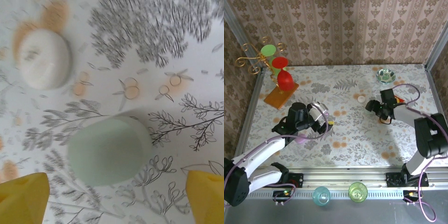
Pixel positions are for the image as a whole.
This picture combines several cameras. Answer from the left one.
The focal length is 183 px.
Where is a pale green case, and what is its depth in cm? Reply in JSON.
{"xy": [109, 150], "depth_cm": 11.2}
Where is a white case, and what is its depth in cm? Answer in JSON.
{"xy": [43, 58], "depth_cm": 14.0}
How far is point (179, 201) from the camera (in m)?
0.119
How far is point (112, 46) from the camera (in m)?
0.133
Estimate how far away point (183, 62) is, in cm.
11.1
